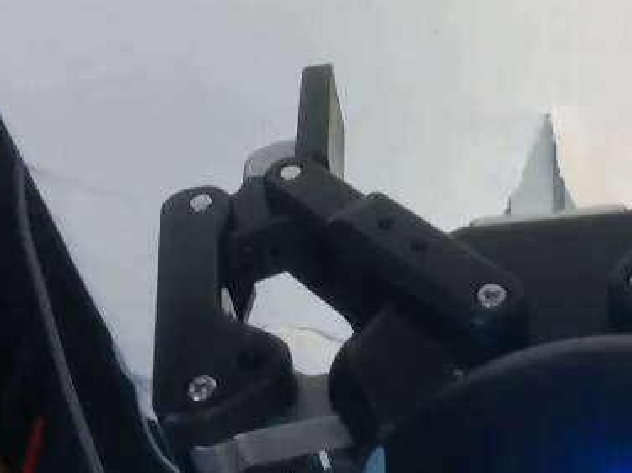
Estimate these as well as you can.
So how far away from us is the point at <17, 445> in this picture? 1295 mm
does the point at <127, 167> exceed 460 mm in distance from the camera
(yes/no) yes
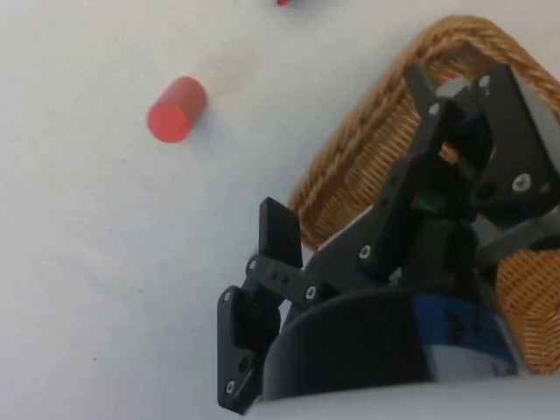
So how far away from us is the point at <329, 57> in this picture? 382 mm
does the point at <174, 125> exceed 210 mm in distance from the camera
(yes/no) yes
